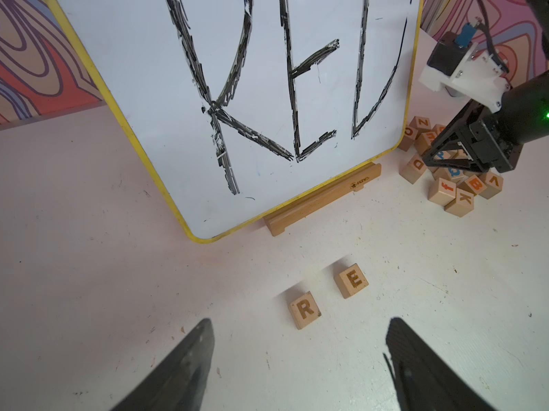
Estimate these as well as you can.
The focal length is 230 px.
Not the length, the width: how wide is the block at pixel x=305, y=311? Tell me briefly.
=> 1.3 in
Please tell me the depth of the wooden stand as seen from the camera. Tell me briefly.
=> That's 11.9 in.
